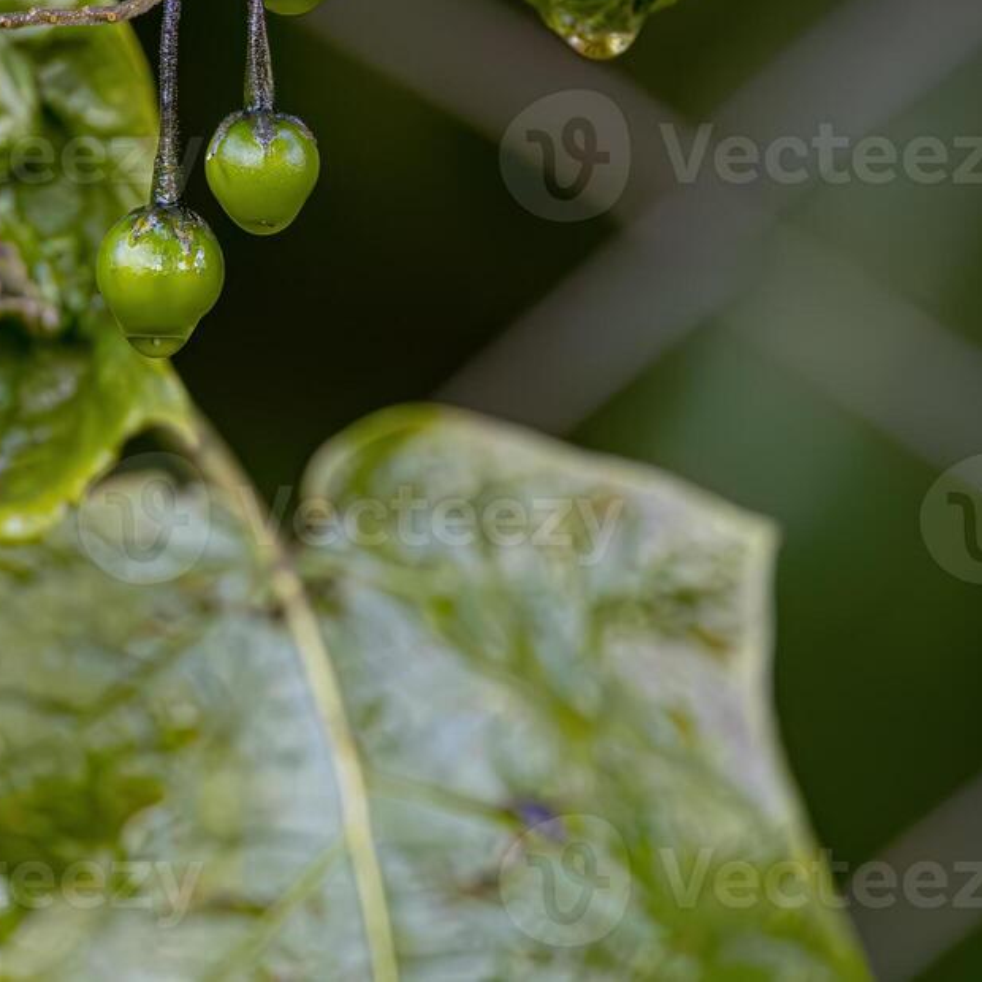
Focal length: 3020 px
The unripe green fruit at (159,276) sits 23 centimeters from the camera.
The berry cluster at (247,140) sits 23 centimeters from the camera.
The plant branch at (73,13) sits 23 centimeters from the camera.
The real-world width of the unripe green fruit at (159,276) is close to 1 centimeter.
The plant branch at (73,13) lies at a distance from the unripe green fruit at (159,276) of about 2 centimeters.
